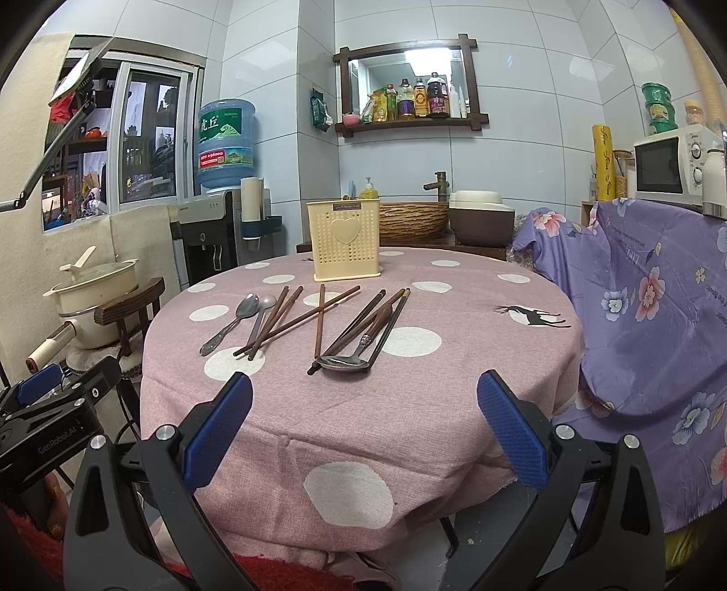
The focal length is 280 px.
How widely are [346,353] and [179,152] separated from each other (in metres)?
1.283

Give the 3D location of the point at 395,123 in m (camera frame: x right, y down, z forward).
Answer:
(0.150, -0.814, 1.154)

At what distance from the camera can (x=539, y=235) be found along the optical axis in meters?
0.750

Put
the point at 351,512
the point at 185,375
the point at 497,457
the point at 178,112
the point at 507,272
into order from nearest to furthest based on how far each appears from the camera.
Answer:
the point at 351,512
the point at 497,457
the point at 185,375
the point at 507,272
the point at 178,112

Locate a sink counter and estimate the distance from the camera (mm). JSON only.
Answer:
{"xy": [409, 223], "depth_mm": 959}

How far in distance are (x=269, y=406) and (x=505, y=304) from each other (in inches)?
13.37

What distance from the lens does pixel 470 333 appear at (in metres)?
0.305

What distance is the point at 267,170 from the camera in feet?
3.593

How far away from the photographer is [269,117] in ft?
3.309

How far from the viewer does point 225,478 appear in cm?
15.8

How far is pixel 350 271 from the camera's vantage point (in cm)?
54.6

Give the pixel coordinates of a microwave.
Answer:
(673,158)

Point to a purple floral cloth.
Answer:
[645, 318]

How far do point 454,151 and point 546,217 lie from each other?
62.1cm

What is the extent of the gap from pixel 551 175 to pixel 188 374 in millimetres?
1502

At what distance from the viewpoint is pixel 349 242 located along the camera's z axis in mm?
526

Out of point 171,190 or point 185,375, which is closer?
point 185,375

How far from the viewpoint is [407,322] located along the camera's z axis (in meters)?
0.343

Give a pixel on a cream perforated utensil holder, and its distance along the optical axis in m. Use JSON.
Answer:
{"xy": [343, 241], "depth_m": 0.523}

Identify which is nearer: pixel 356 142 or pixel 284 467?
pixel 284 467

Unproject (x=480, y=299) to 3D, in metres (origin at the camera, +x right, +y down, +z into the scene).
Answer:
(0.180, 0.008, 0.406)

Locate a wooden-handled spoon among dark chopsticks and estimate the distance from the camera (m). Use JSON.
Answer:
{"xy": [359, 346], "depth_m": 0.288}

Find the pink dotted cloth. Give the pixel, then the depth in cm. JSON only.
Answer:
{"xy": [454, 318], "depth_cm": 34.5}
